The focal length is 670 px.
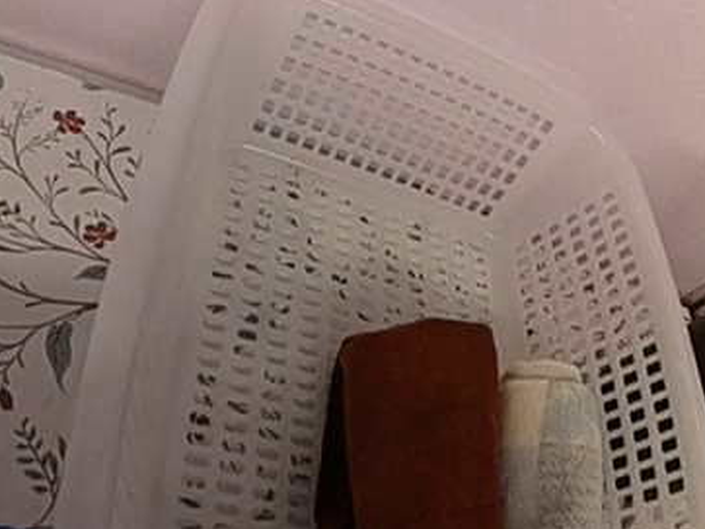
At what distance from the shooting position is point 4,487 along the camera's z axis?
0.228 metres

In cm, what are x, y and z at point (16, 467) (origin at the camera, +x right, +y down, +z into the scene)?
(-13.6, 8.0, 23.5)

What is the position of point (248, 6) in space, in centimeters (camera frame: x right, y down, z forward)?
(-5.2, -12.7, 30.9)

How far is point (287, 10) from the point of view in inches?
12.85

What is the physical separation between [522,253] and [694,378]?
14.9cm

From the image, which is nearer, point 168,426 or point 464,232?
point 168,426

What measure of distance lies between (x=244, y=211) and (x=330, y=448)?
0.138 metres

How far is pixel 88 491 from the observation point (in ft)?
0.496

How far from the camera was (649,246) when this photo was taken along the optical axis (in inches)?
13.22

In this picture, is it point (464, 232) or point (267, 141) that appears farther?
point (464, 232)

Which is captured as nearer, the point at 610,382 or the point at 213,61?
the point at 213,61

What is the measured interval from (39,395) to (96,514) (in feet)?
0.417

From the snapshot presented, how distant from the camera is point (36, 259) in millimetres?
288

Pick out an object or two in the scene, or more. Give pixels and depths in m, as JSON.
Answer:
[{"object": "white basket", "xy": [404, 154], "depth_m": 0.393}]

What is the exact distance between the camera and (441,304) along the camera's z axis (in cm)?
38.4

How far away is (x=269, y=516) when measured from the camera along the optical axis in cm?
27.1

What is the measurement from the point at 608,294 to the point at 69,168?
29.8cm

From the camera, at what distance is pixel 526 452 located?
0.276m
